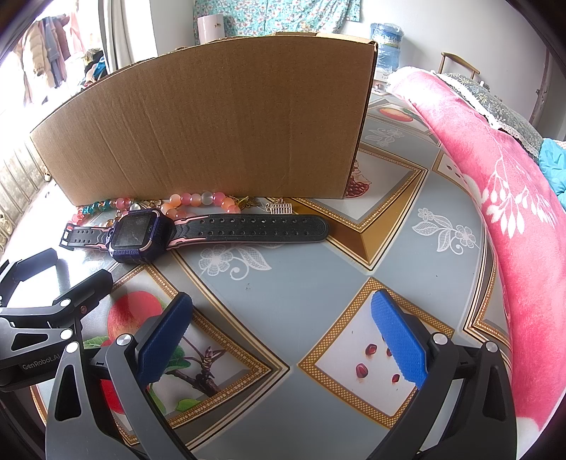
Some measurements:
[request] Which is further into the scene, the spot at (213, 395) or the spot at (456, 306)?
[reply] The spot at (456, 306).
[request] Tell me the distance between the camera and the spot at (178, 126). Roughly is fine.
[reply] 13 centimeters.
[request] Depth comparison between the spot at (226, 113) and the spot at (173, 206): which is farther?
[reply] The spot at (173, 206).
[request] Let me know whether the spot at (119, 313) is farther from the camera than 5.2 centimeters. Answer yes or no.
[reply] Yes.
[request] In this picture, how far from the camera is the spot at (300, 317)? Roughly is fine.
[reply] 13 centimeters.
[request] Taking depth into account, what's the distance between the spot at (178, 126) and the spot at (173, 206)? Roughly is fine.
[reply] 8 centimeters.
[request] If I drew a straight line from the spot at (119, 313) to the spot at (226, 113), how long would it be? Roughly is fine.
[reply] 16 centimeters.
[request] Can you estimate how far the spot at (213, 395) is from the spot at (456, 306)? Roughly is fine.
[reply] 18 centimeters.
